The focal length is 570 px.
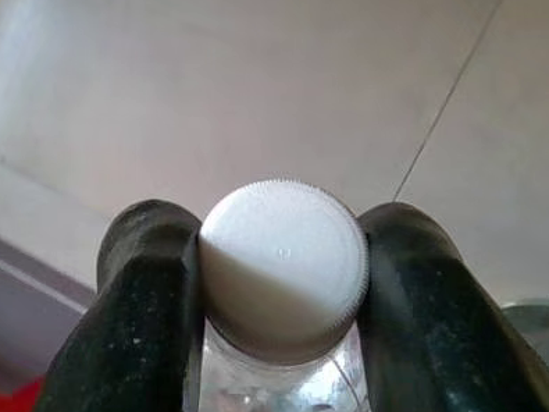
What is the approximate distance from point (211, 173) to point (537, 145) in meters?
0.36

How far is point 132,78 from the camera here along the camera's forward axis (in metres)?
0.68

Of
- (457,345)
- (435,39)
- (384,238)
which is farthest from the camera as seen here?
(435,39)

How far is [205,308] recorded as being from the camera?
84mm

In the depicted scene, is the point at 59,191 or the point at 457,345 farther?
the point at 59,191

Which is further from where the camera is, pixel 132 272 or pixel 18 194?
pixel 18 194

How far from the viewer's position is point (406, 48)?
0.62 metres

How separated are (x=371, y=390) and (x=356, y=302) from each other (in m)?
0.01

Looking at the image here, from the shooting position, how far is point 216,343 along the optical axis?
9.3cm

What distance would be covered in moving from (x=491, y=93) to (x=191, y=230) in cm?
60.9

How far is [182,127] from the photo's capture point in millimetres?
668

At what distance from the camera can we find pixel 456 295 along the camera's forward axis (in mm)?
68

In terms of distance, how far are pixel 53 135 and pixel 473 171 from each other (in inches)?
20.07

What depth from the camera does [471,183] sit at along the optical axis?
0.63 m

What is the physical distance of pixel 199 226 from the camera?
9.4 cm

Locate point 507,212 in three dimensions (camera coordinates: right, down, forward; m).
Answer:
(0.254, 0.007, 0.627)

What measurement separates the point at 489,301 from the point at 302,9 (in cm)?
61.1

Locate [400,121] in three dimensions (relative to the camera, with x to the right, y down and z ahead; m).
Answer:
(0.138, -0.092, 0.625)

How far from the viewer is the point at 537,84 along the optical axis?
61.8 centimetres

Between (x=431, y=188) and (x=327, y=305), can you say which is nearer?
(x=327, y=305)

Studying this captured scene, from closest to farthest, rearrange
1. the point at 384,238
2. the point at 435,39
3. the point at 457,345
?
the point at 457,345, the point at 384,238, the point at 435,39

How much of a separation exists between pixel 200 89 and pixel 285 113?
106 millimetres

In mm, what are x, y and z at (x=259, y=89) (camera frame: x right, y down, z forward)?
(-18, -134, 649)
